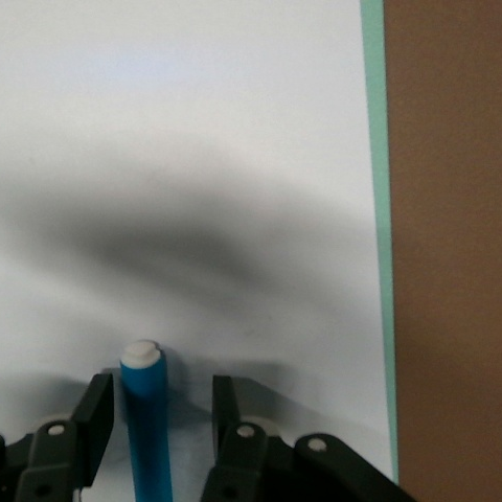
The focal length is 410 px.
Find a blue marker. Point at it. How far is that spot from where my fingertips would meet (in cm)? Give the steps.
Where the fingertips would meet: at (165, 400), depth ≈ 16.4 cm
Blue marker: at (145, 418), depth ≈ 15.4 cm
Ahead = object depth − fingertip depth = 15.4 − 16.4 = -1.0 cm
Right of the fingertips ≈ -0.7 cm
Down from the fingertips ≈ 0.3 cm
Total distance = √(ahead² + right² + down²) = √((-1.0)² + (-0.7)² + 0.3²) = 1.3 cm
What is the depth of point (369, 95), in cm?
14.6
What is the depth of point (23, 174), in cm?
15.3
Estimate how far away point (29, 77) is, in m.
0.147
